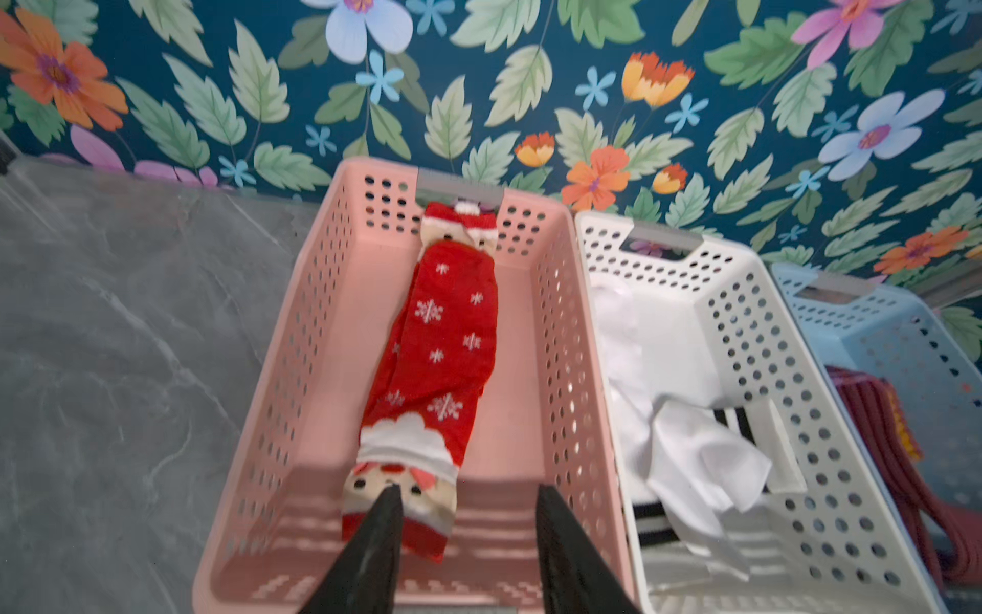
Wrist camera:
the red Santa sock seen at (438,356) lateral offset from jaws - Left by 3.1 centimeters
range to the pink basket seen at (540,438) from gripper tips - 21.2 centimeters
tool tip to the red Santa sock along axis - 17.6 centimeters
